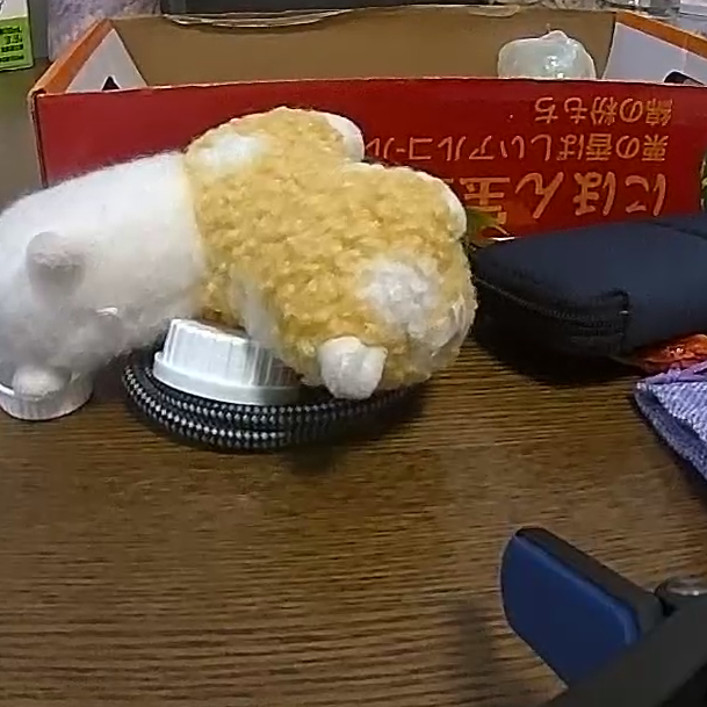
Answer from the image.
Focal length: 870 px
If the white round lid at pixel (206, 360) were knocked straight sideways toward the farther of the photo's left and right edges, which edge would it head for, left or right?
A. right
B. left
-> A. right
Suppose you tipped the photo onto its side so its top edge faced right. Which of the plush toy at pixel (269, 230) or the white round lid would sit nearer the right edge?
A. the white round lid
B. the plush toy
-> B. the plush toy
